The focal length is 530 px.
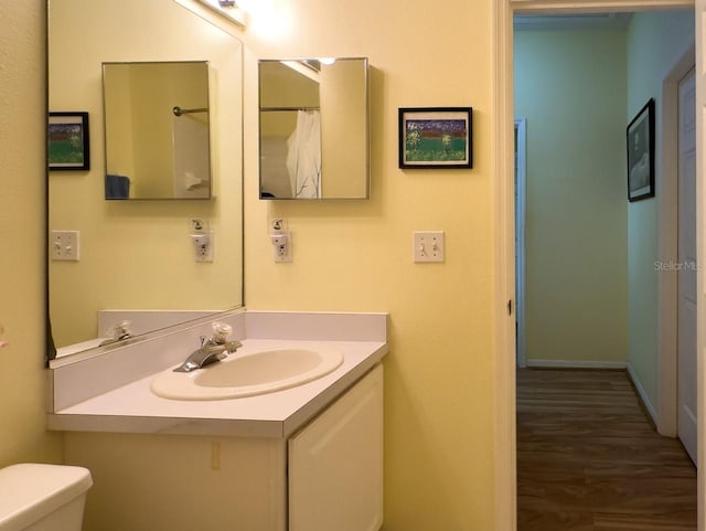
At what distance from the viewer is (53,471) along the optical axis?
0.97m

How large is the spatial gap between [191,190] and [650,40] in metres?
3.18

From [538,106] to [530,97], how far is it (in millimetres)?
105

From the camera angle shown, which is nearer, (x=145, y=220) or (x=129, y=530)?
(x=129, y=530)

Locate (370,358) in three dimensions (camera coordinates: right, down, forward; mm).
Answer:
(54, 291, 1660)

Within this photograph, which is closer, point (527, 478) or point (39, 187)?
point (39, 187)

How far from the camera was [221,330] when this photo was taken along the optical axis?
1.58 m

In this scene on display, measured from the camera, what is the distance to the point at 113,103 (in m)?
1.39

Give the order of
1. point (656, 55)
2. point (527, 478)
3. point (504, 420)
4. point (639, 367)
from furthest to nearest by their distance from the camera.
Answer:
point (639, 367) > point (656, 55) > point (527, 478) > point (504, 420)

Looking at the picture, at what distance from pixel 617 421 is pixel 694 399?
0.68 m

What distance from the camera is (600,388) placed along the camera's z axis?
398 centimetres

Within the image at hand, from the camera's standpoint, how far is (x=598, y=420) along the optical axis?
3338mm

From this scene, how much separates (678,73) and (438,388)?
7.39ft

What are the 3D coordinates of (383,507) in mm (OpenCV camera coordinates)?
(109, 865, 1891)

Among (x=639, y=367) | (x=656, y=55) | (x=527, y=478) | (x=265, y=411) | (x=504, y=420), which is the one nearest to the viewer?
(x=265, y=411)

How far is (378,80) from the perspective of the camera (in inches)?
73.9

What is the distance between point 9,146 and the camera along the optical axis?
1066 millimetres

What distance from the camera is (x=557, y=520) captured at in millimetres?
2166

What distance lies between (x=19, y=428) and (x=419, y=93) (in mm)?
1530

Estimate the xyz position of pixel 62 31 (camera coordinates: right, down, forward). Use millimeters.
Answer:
(-654, -526, 1188)

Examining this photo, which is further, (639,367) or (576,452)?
(639,367)

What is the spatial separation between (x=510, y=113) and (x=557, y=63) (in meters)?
3.06

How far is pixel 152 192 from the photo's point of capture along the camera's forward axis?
1599mm
